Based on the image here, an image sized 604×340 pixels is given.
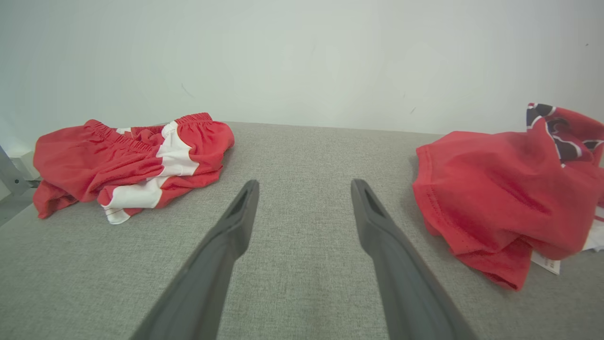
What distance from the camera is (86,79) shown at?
0.573 meters

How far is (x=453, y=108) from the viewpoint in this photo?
0.587 meters

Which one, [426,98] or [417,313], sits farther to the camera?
[426,98]

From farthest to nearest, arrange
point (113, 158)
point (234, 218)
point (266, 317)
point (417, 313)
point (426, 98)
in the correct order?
point (426, 98)
point (113, 158)
point (266, 317)
point (234, 218)
point (417, 313)

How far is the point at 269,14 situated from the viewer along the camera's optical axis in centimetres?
49.6

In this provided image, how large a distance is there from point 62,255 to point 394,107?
66.0 cm

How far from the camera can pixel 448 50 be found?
1.698ft

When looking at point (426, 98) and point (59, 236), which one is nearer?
point (59, 236)

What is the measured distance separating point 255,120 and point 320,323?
0.550 m

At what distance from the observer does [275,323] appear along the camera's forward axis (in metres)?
0.160

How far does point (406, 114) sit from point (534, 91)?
33.0cm

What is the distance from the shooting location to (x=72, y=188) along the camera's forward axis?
0.222m

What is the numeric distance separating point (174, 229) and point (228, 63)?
477mm

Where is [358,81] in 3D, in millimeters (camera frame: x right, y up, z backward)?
(139, 246, -563)

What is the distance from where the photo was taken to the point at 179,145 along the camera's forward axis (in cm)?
27.8

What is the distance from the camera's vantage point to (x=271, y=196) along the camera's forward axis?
0.842ft

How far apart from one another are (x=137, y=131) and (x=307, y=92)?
389mm

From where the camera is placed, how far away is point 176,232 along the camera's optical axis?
0.704ft

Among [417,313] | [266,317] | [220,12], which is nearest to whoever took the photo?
[417,313]

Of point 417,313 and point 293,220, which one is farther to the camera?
point 293,220

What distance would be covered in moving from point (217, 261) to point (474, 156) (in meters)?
0.241

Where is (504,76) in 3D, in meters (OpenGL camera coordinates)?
(0.500, 0.259, -0.540)

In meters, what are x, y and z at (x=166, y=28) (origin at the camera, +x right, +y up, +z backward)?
(-0.320, 0.357, -0.514)
